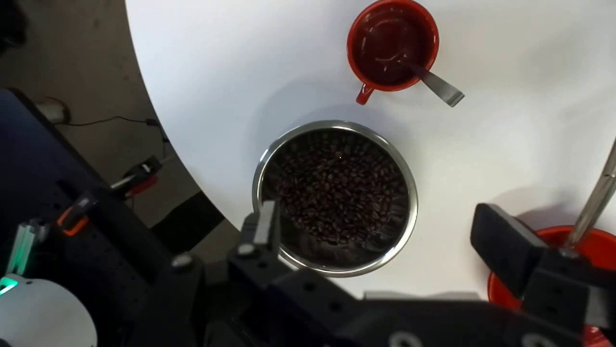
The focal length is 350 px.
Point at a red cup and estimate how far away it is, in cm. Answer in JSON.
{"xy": [394, 32], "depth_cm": 42.9}
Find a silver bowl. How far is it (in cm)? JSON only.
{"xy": [345, 124], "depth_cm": 40.8}
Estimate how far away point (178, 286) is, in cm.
9.4
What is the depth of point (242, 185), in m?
0.54
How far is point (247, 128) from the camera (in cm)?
51.0
